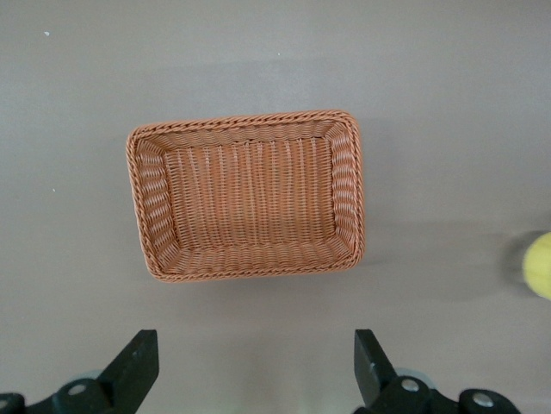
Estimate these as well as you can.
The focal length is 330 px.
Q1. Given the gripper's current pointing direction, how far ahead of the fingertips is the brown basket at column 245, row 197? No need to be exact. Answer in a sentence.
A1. To be level with the brown basket at column 245, row 197, the gripper must still advance 0.39 m.

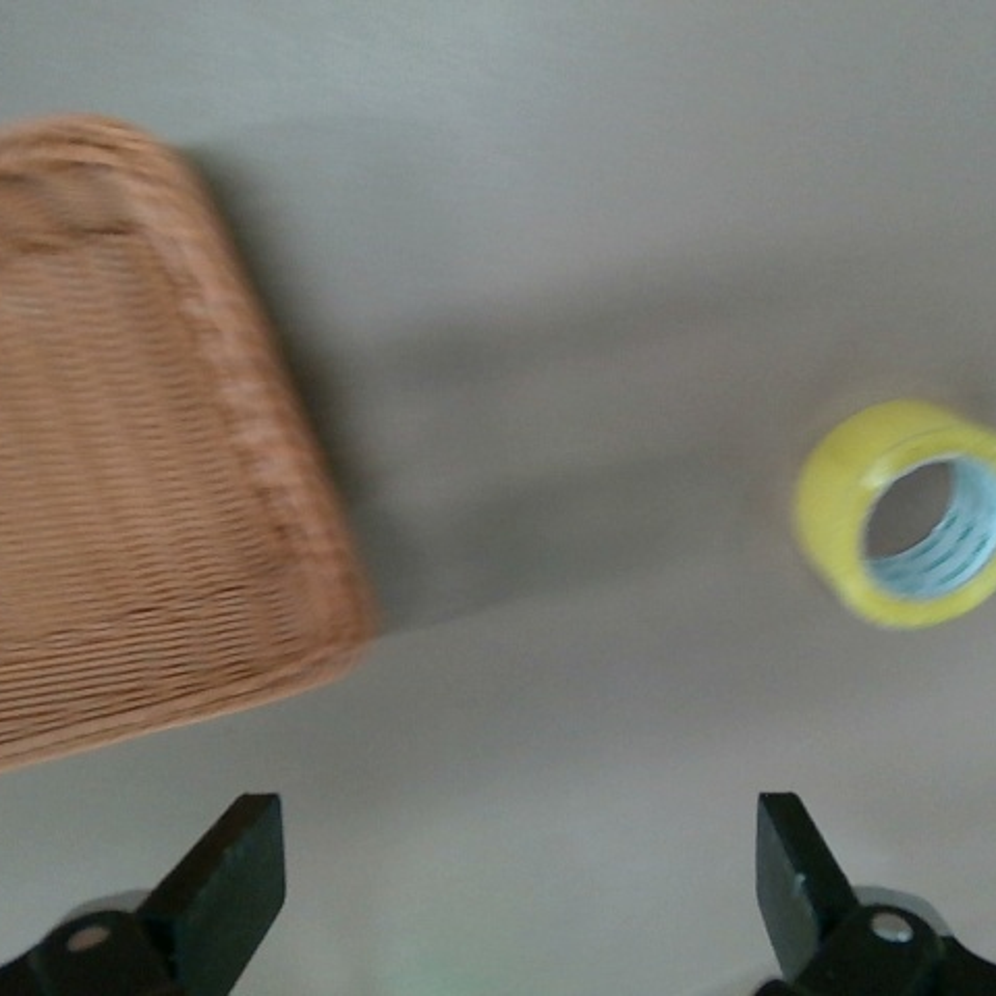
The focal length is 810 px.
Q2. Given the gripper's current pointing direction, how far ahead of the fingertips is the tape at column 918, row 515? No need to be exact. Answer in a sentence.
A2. To be level with the tape at column 918, row 515, the gripper must still advance 0.28 m.

